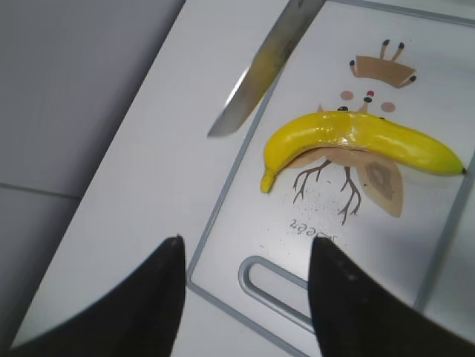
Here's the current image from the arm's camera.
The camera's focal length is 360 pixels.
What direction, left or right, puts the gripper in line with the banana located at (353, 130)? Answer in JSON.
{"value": "right"}
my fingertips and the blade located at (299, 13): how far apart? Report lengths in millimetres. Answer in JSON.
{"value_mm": 385}
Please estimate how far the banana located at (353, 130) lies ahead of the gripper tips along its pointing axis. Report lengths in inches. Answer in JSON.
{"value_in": 9.3}
